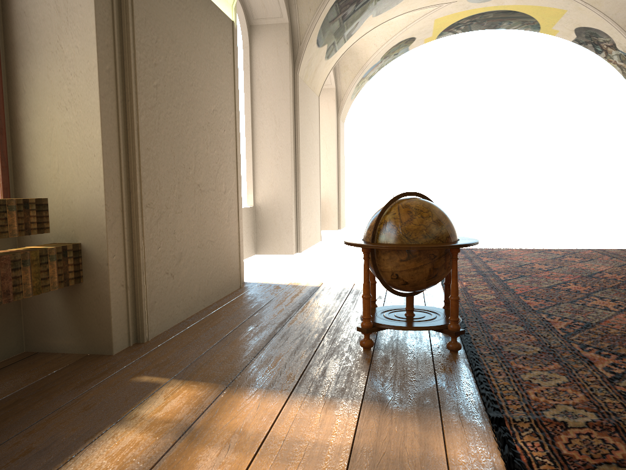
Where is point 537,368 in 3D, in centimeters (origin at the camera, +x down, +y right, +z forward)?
(98, 180, 433)

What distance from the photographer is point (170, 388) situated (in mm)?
4082

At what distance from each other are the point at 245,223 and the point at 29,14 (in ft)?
24.5

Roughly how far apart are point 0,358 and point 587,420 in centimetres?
470

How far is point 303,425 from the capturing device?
3.41 metres

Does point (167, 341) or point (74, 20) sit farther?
point (167, 341)

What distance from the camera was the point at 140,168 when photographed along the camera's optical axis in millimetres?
5246

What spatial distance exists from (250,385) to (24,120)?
3.14 metres

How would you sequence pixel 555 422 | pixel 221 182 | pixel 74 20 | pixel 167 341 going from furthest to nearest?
pixel 221 182 → pixel 167 341 → pixel 74 20 → pixel 555 422

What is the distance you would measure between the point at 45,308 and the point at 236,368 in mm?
1956

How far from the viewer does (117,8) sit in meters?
5.02

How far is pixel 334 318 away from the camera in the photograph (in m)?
6.29

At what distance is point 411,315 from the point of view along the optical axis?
5269mm

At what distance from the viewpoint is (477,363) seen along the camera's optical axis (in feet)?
14.6

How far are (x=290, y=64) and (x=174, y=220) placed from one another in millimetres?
7408

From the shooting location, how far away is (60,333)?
16.5 ft

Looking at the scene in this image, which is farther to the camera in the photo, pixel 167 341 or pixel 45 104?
pixel 167 341

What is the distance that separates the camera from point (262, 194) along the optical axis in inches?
498

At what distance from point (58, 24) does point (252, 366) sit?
3.41 meters

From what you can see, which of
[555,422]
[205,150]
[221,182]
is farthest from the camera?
[221,182]

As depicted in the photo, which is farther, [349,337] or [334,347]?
[349,337]

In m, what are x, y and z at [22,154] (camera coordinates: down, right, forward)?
(-0.83, -2.63, 4.91)

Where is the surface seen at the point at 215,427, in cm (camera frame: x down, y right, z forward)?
(113, -61, 338)
